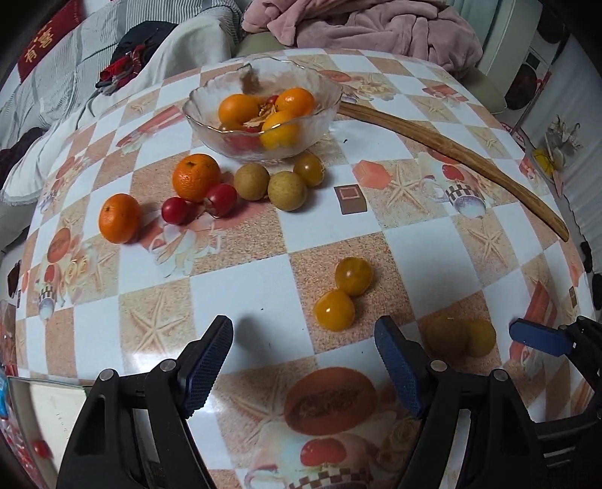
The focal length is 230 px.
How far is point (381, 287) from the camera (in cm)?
13.7
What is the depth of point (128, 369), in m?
0.111
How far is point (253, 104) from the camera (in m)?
0.167
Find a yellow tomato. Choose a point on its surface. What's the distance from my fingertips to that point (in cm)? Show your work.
Where the fingertips would meet: at (302, 317), depth ≈ 13.1 cm
Yellow tomato: at (309, 169), depth ≈ 14.9 cm
Ahead = object depth - fingertip depth = 14.9 - 13.1 = 1.8 cm
Right of the fingertips ≈ 0.4 cm
Down from the fingertips ≈ -9.4 cm
Distance = sqrt(ahead^2 + right^2 + down^2) = sqrt(1.8^2 + 0.4^2 + (-9.4)^2) = 9.6 cm
